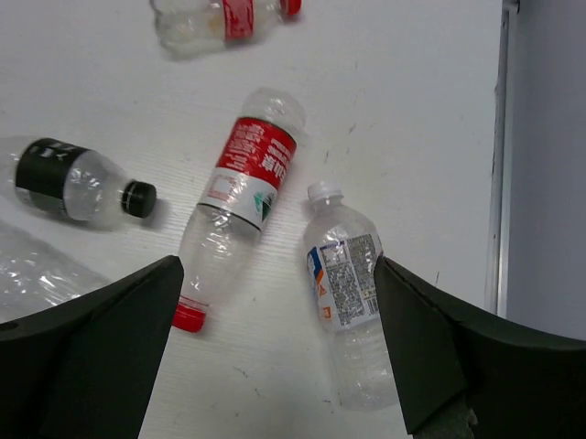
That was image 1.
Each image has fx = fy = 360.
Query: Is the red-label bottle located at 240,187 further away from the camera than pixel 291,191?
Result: No.
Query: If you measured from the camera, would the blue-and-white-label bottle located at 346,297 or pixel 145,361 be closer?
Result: Pixel 145,361.
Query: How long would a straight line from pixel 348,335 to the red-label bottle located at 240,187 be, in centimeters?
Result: Approximately 15cm.
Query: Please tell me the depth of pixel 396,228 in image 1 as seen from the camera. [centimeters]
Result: Approximately 37cm.
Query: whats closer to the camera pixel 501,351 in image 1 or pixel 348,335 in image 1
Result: Pixel 501,351 in image 1.
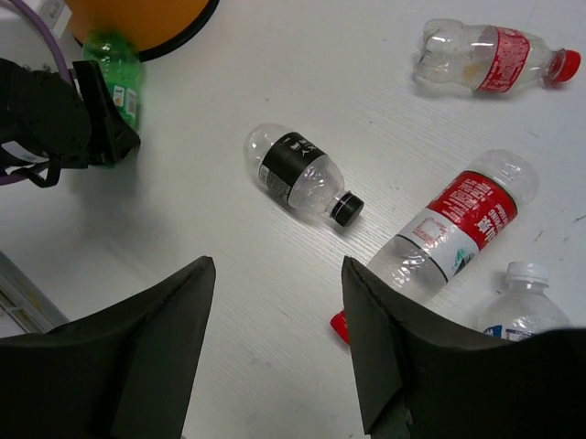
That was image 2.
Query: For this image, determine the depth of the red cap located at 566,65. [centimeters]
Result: Approximately 36cm.
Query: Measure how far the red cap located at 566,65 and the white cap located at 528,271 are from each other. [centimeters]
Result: Approximately 22cm.
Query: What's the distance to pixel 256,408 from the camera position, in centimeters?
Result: Approximately 35cm.
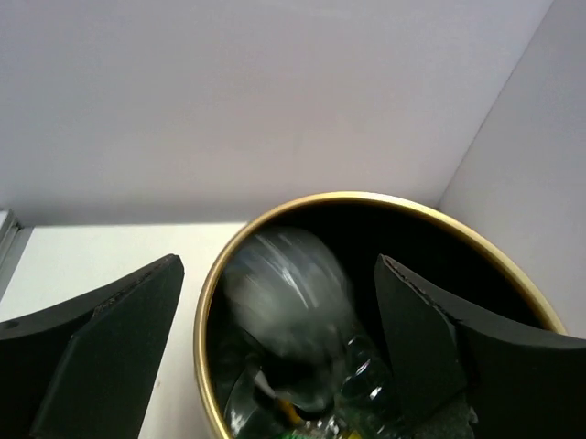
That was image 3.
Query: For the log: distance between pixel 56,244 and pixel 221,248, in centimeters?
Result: Approximately 24cm.
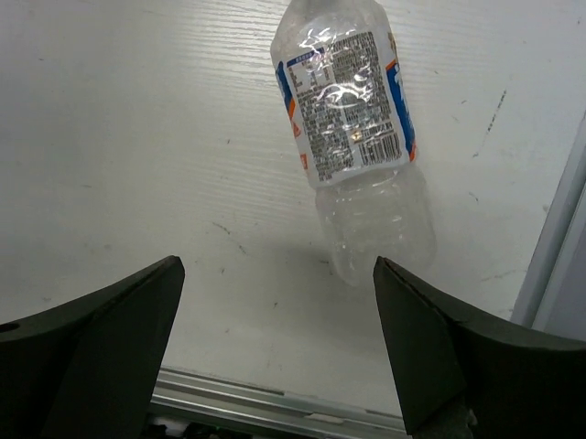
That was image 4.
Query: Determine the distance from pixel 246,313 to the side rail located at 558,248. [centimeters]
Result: Approximately 24cm.
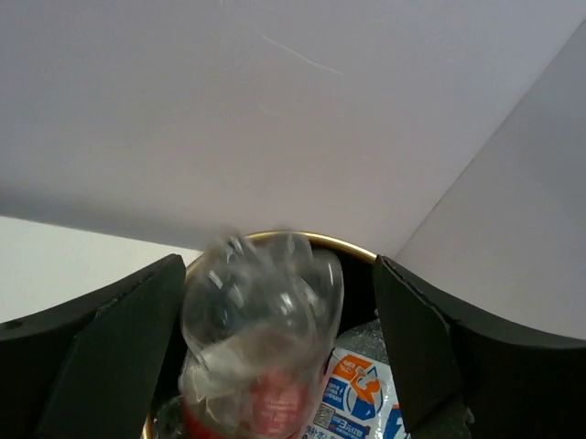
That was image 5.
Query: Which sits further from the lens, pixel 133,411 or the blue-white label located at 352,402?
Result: The blue-white label located at 352,402.
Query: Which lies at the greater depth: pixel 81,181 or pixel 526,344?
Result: Pixel 81,181.
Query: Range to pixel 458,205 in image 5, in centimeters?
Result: Approximately 58cm.
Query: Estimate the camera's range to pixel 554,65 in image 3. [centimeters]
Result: Approximately 45cm.
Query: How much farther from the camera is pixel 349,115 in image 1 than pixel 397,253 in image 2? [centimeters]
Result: 8cm.
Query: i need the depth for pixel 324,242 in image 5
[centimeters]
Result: Approximately 27cm.
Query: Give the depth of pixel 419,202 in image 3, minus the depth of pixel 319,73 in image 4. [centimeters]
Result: 51cm.
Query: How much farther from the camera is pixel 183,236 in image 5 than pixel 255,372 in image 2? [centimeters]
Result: 22cm.
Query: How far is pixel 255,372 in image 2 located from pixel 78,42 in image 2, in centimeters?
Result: Approximately 50cm.
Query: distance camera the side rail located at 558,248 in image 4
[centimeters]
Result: Approximately 26cm.
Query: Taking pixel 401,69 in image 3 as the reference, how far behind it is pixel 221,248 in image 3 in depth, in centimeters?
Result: Approximately 8cm.
